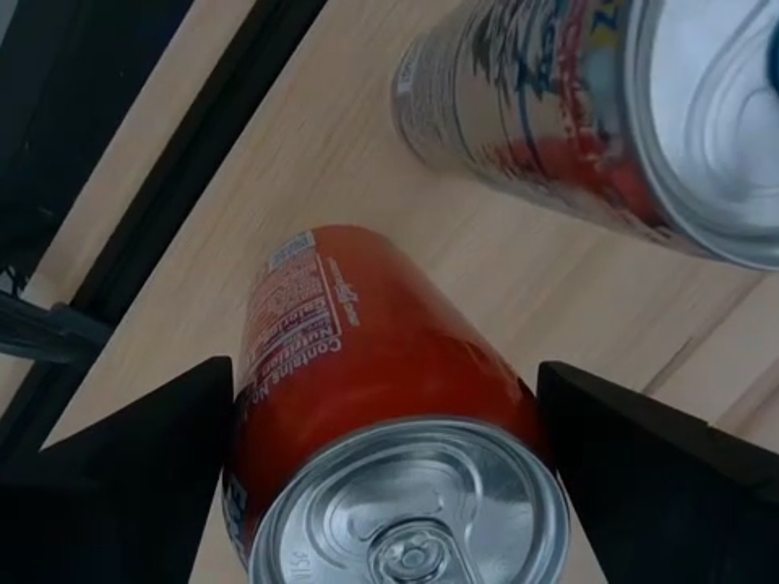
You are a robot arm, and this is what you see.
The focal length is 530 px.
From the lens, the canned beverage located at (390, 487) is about 0.08 metres away.
